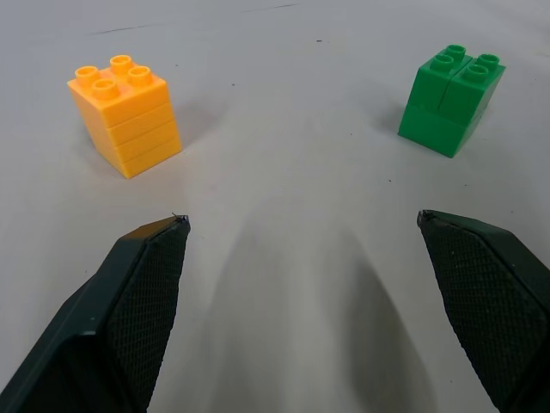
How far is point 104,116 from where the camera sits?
13.4 centimetres

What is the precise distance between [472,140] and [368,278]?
0.114 metres

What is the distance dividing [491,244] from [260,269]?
0.078 m

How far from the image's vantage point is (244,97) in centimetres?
21.0

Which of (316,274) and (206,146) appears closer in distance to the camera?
(316,274)

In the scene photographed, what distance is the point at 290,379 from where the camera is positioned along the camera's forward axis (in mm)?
101

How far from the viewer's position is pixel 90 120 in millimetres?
148

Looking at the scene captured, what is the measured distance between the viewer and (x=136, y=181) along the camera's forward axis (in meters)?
0.157

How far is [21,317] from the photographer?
0.113 metres

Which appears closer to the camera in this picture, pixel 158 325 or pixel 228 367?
pixel 158 325

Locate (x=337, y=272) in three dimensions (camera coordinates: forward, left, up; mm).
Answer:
(126, -23, -24)

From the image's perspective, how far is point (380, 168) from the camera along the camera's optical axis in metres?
0.169

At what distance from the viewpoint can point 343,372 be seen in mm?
102

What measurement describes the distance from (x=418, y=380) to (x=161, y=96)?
5.64 inches

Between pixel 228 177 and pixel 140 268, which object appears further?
pixel 228 177

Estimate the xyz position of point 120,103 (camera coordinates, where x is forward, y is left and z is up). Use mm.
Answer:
(136, 63, 42)

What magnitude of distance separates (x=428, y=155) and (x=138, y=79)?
0.471 feet

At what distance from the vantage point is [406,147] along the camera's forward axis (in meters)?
0.181

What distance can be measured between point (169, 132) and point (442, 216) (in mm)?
122

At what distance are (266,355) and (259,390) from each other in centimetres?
1.0

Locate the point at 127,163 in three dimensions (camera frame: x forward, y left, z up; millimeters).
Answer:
(152, 67, 19)

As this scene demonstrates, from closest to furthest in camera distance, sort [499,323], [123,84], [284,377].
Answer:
1. [499,323]
2. [284,377]
3. [123,84]

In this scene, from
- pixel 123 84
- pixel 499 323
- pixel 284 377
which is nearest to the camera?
pixel 499 323
